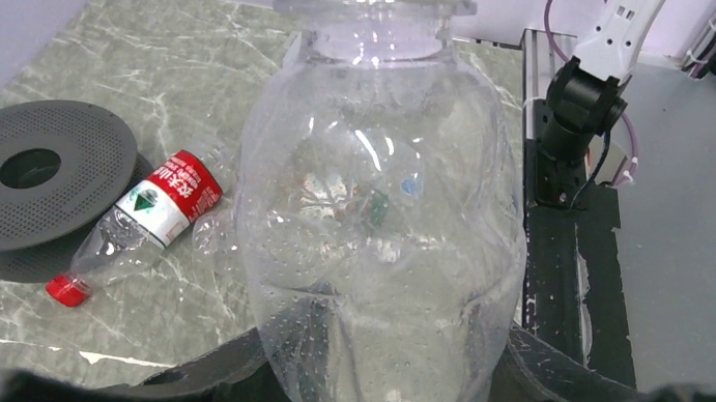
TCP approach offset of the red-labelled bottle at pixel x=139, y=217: 8.8 in.
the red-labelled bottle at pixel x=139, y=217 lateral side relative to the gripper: Left.
